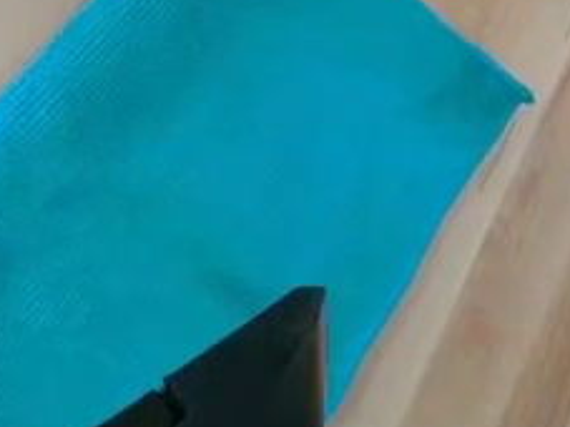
1. Which is the far one, the surface at column 310, row 327 or the surface at column 156, row 378?
surface at column 156, row 378
2. How far back from the lens is the surface at column 468, row 167? (in meters) Roughly is fine. Just the number.
0.32
3. More than 0.12 metres between the camera and the surface at column 345, row 209?
yep
4. Compute the norm of the vector from the surface at column 156, row 378 to the surface at column 468, row 167. (in meters) Roughly is fine. Just the number.
0.15
5. What is the direct line distance between the surface at column 345, row 209 and the surface at column 428, row 48? (in meters) Roughly is fine. Just the number.
0.07
6. how far apart the surface at column 310, row 327 and the surface at column 287, row 167
(in meters) Roughly is fine. Just the number.
0.19
7. What's the depth to the surface at column 428, row 48? (in meters) Roughly is fine. Just the number.
0.31
